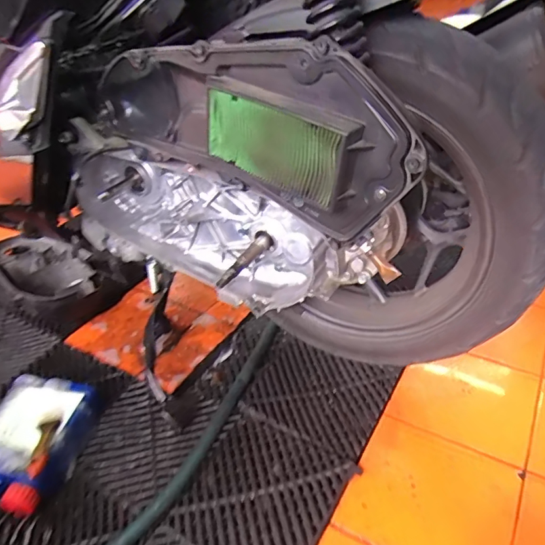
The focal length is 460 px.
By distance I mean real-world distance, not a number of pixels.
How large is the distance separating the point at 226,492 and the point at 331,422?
19.1cm

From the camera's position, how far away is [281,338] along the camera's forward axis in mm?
857

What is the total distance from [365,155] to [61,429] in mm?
550

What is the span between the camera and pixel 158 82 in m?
0.542

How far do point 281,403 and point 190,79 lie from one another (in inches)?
19.46

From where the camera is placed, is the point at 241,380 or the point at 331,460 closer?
the point at 331,460

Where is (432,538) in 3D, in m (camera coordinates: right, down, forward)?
(0.198, 0.330, 0.570)

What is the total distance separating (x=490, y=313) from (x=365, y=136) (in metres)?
0.302

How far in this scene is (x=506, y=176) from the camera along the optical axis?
19.04 inches

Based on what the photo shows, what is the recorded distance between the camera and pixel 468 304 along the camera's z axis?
1.962ft

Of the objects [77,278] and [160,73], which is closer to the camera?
[160,73]

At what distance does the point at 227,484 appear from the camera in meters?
0.637

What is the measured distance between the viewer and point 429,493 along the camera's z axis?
24.35 inches

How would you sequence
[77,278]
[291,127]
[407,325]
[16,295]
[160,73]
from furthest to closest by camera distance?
1. [77,278]
2. [16,295]
3. [407,325]
4. [160,73]
5. [291,127]

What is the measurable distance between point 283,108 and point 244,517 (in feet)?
1.635

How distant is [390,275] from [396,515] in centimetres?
32.5

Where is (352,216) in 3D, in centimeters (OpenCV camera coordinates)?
(7.9, -5.5, 46.8)

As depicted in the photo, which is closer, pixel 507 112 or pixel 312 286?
pixel 507 112

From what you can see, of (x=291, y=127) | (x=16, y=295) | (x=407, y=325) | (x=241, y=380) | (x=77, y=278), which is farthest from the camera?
(x=77, y=278)

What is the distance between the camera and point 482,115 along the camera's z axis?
0.475 m

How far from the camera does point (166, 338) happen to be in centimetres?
85.7

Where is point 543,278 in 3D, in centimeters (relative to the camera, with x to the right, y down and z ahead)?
(31.5, 0.8, 55.4)

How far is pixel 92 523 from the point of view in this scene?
22.91 inches
